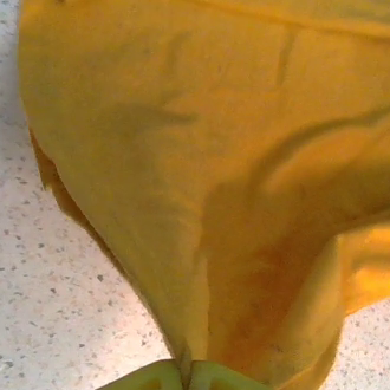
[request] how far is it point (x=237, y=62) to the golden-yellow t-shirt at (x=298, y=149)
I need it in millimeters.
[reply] approx. 74 mm
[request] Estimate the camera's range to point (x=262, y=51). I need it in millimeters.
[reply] approx. 333 mm
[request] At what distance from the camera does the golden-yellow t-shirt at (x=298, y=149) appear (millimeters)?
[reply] approx. 327 mm
